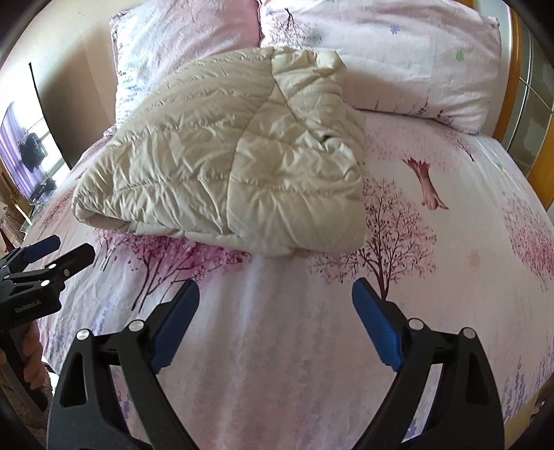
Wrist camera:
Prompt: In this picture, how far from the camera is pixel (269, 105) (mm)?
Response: 156 millimeters or so.

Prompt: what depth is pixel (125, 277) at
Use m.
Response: Its depth is about 0.160 meters.

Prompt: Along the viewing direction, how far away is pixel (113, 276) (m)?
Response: Around 0.162 meters.

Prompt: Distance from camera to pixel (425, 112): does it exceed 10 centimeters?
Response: Yes

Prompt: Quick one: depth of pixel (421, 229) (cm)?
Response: Pixel (421, 229) sits about 16.6 centimeters away.

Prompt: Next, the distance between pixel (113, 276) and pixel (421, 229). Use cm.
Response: About 30.1 centimeters.

